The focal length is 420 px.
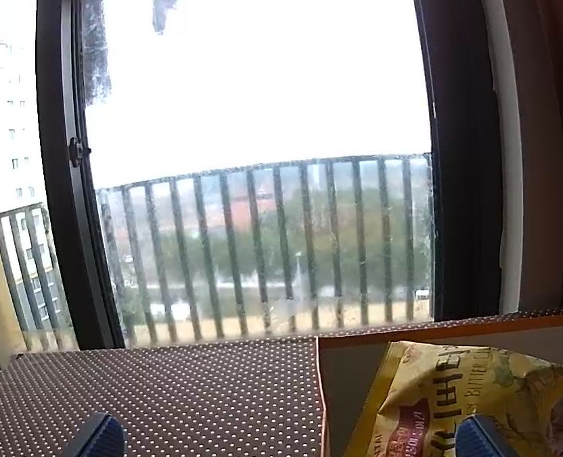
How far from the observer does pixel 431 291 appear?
82.2cm

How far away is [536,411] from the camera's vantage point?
18.8 centimetres

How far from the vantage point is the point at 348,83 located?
2.481 ft

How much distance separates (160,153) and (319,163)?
30.6 centimetres

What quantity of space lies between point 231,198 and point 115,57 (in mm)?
382

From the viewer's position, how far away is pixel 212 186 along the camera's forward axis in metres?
0.804

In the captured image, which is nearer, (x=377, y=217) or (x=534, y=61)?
(x=534, y=61)

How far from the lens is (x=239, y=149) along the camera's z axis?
2.581 feet

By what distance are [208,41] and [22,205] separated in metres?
1.864

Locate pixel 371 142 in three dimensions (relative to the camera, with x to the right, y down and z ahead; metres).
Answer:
(0.170, -0.168, 0.778)

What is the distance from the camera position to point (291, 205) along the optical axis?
31.91 inches

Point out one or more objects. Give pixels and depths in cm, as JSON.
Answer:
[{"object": "yellow snack bag", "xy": [446, 431], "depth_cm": 21.5}]

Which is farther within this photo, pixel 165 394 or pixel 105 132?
pixel 105 132

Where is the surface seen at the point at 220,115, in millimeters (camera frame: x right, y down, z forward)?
(-116, -219, 773)

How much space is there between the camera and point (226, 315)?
85.9cm

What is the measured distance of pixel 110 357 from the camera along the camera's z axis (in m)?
0.623

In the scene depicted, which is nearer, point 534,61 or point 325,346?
point 325,346

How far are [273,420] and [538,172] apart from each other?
22.81 inches
